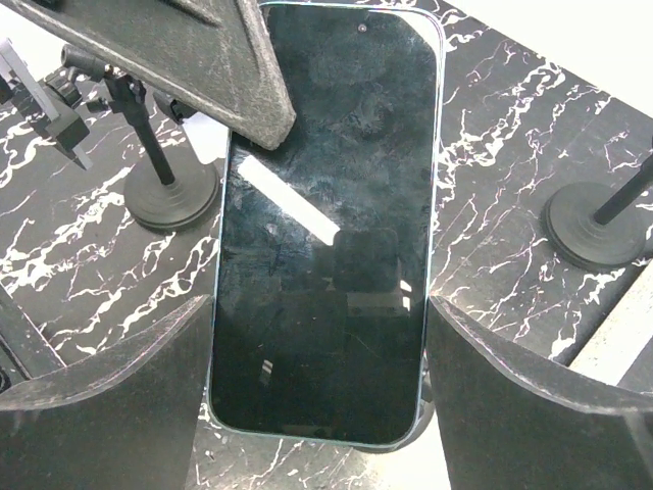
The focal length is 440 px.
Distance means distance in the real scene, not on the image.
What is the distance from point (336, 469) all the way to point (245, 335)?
31.0cm

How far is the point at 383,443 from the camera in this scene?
141 millimetres

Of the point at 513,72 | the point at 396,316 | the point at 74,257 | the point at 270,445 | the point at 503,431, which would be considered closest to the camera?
the point at 503,431

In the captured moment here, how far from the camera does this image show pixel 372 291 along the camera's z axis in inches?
5.52

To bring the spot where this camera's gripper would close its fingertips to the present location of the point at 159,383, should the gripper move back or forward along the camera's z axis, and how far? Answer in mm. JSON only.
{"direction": "back", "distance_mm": 53}

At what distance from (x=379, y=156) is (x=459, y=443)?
0.282 feet

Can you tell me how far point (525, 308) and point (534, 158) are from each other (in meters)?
0.198

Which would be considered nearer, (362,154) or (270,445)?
(362,154)

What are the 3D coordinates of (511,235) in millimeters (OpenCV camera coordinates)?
(209, -11, 498)

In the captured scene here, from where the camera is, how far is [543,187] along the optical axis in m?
0.526

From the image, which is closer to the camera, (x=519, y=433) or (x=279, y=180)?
(x=519, y=433)

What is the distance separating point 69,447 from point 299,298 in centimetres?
8.5

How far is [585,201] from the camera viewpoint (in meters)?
0.496

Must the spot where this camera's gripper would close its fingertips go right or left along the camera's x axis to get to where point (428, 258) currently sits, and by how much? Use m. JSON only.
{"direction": "right", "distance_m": 0.034}

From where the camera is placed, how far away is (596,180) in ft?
1.736

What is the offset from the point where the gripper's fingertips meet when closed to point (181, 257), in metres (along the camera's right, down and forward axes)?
(-0.159, -0.007, 0.338)

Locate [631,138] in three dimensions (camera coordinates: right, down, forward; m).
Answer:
(0.386, -0.135, 0.556)

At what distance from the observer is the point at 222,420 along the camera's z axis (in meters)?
0.143

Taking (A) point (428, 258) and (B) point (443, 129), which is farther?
(B) point (443, 129)

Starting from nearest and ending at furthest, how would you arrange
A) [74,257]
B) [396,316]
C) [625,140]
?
[396,316], [74,257], [625,140]

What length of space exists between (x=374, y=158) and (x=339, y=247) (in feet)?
0.101

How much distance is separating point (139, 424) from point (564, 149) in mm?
592

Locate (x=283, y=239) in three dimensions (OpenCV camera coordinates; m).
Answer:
(-0.014, -0.002, 0.142)

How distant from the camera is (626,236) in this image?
1.563 feet

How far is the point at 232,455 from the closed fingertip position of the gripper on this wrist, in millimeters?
316

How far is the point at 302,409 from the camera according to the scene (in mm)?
142

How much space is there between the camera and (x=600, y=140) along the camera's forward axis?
21.87 inches
